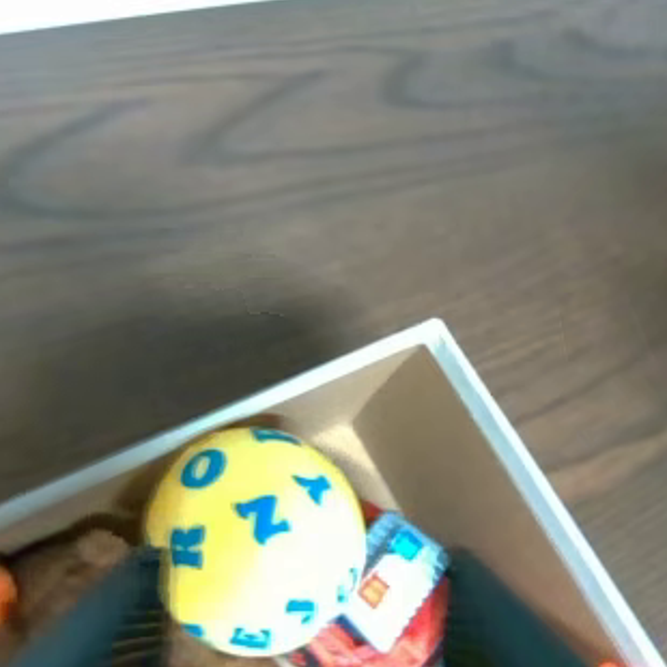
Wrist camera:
- Which is the more faraway one, the box @ [392, 407] or the yellow ball @ [252, 519]? Answer in a sentence.
- Comparing the box @ [392, 407] with the yellow ball @ [252, 519], the object at greater depth is the box.
- Let's figure out how wide the yellow ball @ [252, 519] is. [millimeters] Answer in a sentence.
- The physical width of the yellow ball @ [252, 519] comes out to 64 mm.
